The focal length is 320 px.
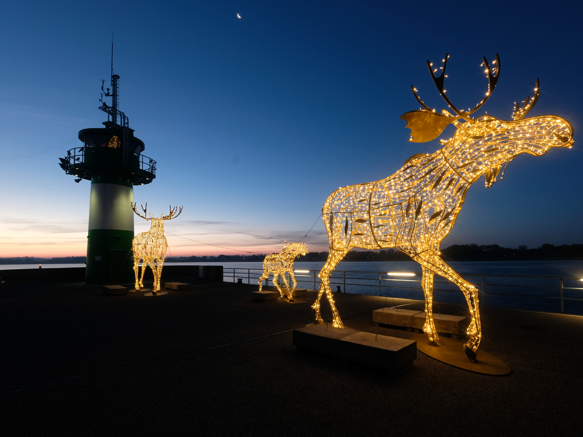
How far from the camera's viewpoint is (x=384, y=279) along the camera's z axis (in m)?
8.86

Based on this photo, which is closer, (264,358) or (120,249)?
(264,358)

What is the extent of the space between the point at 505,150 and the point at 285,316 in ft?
17.2

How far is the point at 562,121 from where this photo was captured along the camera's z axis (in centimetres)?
343

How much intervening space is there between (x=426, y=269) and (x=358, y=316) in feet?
9.33

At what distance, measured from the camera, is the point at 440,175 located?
14.3 ft

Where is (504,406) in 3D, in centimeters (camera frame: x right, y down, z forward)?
(194, 172, 282)

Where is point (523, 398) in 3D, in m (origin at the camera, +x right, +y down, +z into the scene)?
(2.22, 1.73, 2.96)

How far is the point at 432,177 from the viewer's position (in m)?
4.45

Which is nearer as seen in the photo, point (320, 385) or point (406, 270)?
point (320, 385)

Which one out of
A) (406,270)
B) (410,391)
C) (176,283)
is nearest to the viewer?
(410,391)

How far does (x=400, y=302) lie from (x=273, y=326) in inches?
196

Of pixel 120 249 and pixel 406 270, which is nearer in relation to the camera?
pixel 120 249

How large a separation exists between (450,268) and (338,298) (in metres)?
6.16

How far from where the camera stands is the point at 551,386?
3.21 metres

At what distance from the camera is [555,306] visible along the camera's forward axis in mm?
28317

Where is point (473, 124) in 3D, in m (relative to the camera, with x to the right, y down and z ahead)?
(2.34, -1.20, 4.00)

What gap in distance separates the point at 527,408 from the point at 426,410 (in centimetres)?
91

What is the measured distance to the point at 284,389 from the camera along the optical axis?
3287 millimetres

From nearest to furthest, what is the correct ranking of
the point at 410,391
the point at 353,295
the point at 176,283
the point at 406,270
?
the point at 410,391, the point at 353,295, the point at 176,283, the point at 406,270

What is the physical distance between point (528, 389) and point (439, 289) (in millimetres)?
4783

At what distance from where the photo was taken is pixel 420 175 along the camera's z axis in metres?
4.57

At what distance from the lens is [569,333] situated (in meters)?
5.18
